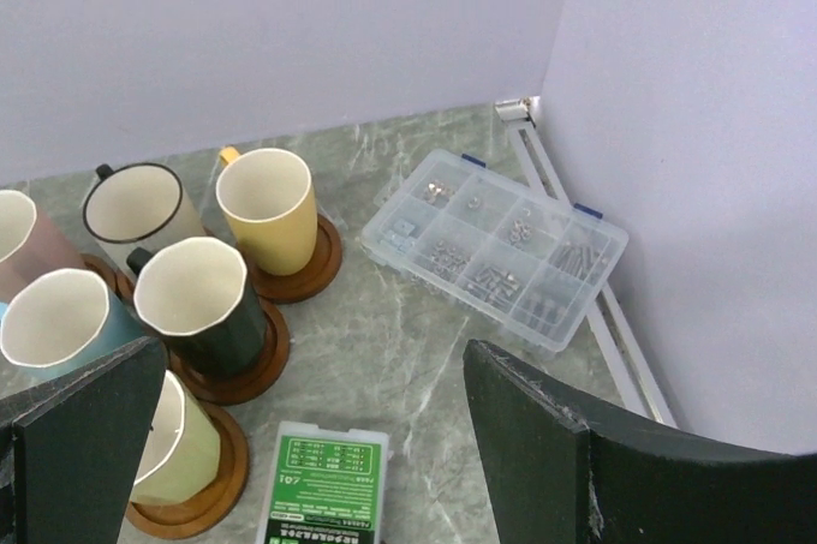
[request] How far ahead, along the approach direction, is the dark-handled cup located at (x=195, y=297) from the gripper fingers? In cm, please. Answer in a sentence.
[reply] The axial distance from the jaws to the dark-handled cup located at (x=195, y=297) is 18.7 cm.
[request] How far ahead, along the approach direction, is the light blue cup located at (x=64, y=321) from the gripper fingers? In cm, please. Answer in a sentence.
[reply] The axial distance from the jaws to the light blue cup located at (x=64, y=321) is 15.7 cm.
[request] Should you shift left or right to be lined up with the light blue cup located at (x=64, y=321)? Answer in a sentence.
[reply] From the hand's current position, the light blue cup located at (x=64, y=321) is to the left.
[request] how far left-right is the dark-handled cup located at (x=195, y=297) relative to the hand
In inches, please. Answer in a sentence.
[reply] The side offset from the fingertips to the dark-handled cup located at (x=195, y=297) works out to 4.3 in left.
